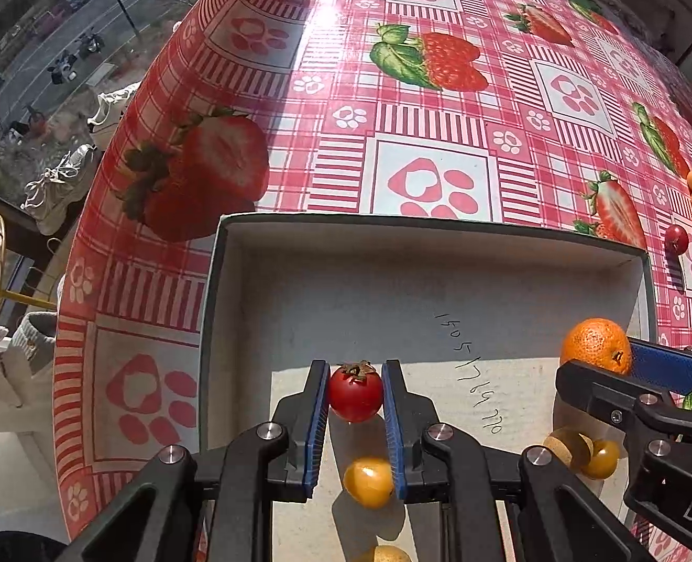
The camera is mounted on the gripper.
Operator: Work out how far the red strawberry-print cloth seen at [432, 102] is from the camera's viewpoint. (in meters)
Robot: approx. 0.177 meters
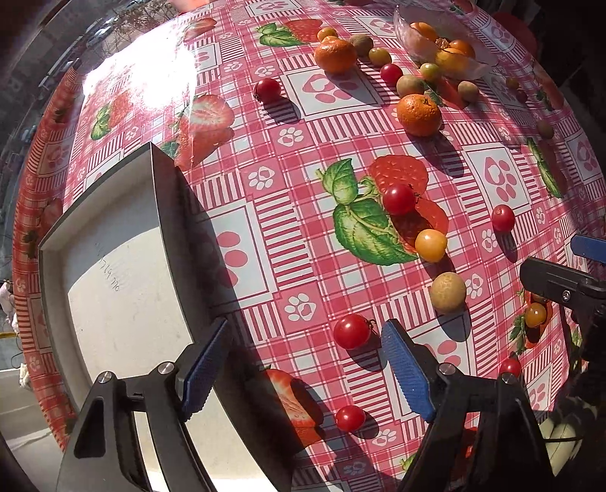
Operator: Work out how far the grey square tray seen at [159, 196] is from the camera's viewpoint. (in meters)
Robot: approx. 0.125 meters
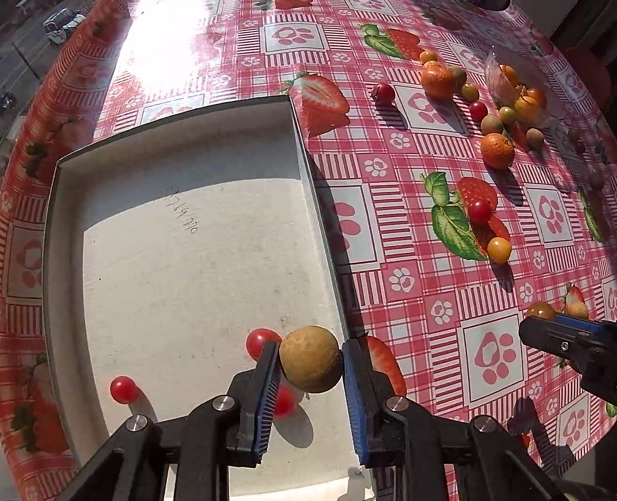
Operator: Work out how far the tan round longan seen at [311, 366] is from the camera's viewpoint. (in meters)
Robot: approx. 0.102 meters
